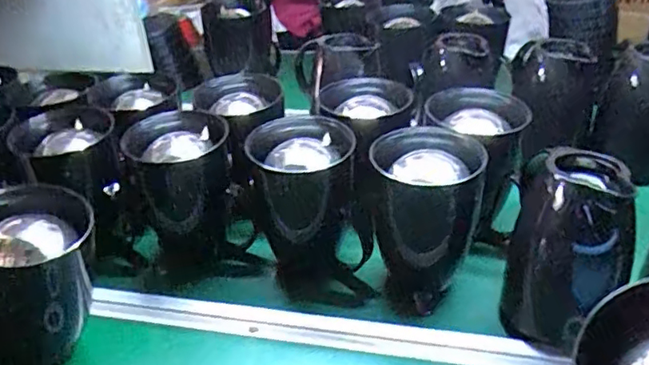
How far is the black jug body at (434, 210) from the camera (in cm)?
69.0
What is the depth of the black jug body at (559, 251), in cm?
62.2
